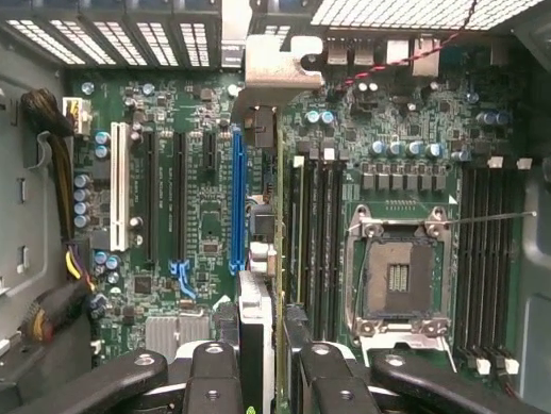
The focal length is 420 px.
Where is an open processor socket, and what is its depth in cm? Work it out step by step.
Pixel: (395, 275)
Edge pixels: (346, 287), (449, 287)
Span in pixels = 449 - 346 = 103 px
Physical span: about 7.6 cm
Depth = focal length * physical span / span in pixels = 420 * 7.6 / 103 = 31.0 cm
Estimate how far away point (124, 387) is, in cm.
8.9
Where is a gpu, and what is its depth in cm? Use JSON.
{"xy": [261, 325], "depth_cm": 13.0}
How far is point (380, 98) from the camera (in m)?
0.295
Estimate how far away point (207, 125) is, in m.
0.293
